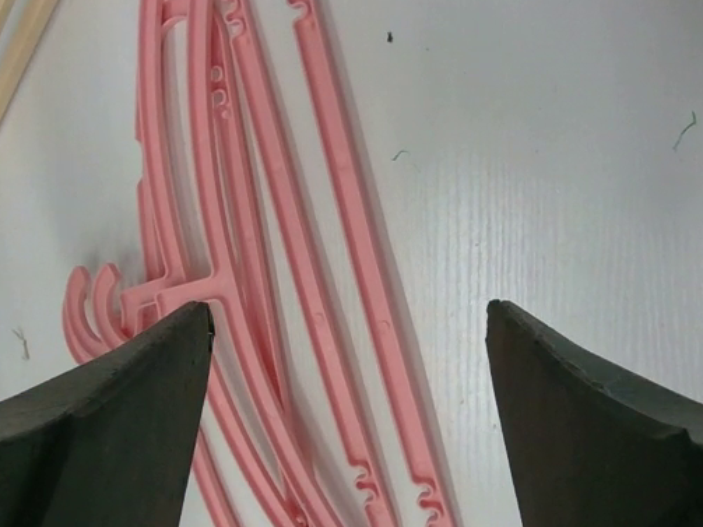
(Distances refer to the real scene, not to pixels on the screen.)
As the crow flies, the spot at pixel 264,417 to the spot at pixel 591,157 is 24 cm.
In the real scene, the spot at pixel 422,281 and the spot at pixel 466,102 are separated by 10 cm, point to point.
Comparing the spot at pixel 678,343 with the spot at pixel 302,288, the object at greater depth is the spot at pixel 302,288.
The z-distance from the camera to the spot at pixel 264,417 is 38 cm.
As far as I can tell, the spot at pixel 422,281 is 33 cm from the camera.
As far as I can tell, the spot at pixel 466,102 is 30 cm from the camera.
